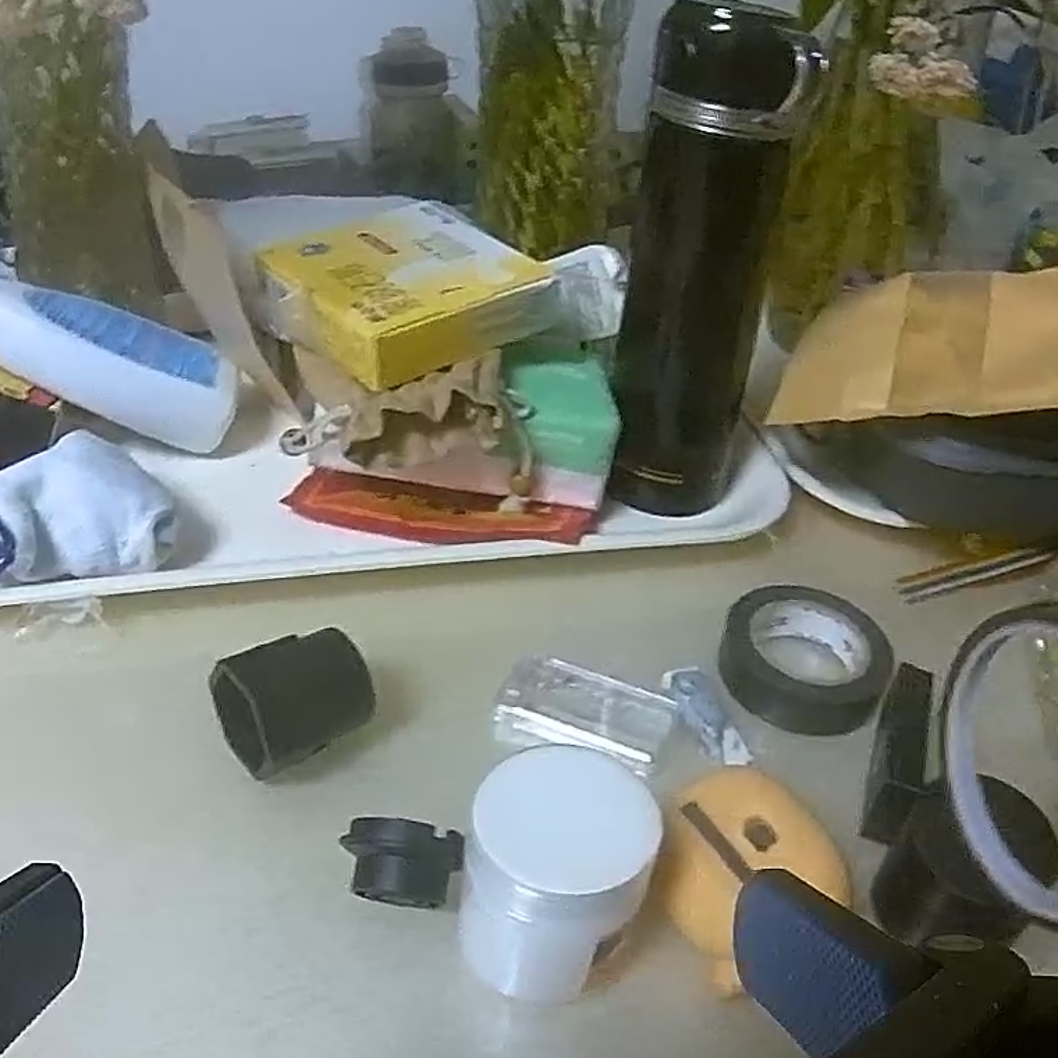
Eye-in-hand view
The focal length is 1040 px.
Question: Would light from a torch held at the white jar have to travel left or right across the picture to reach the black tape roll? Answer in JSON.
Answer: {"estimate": "right"}

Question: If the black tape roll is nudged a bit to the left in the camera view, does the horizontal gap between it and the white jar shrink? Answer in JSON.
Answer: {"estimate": "yes"}

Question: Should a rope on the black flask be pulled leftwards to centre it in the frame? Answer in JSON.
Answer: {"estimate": "yes"}

